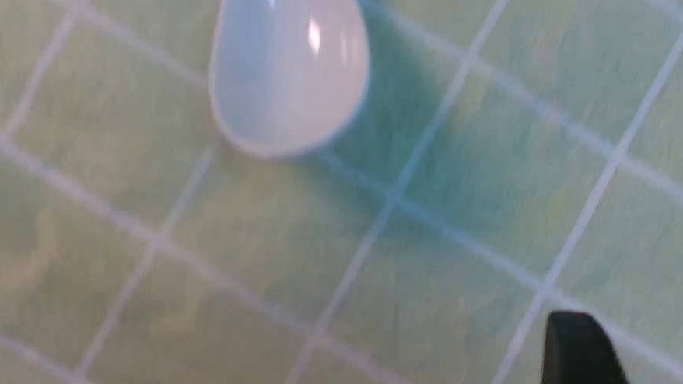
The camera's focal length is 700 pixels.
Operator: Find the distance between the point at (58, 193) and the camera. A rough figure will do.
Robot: Roughly 7in from the viewpoint.
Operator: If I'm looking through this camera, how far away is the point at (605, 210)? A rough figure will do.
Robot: The camera is 7in from the point at (605, 210).
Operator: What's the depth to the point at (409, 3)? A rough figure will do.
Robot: Estimated at 7in.
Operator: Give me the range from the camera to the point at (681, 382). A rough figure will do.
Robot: I'd say 7in.
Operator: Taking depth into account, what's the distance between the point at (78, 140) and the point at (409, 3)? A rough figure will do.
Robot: Roughly 3in in a straight line.
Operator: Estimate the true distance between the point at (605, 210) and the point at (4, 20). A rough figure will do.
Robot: Somewhere around 6in.
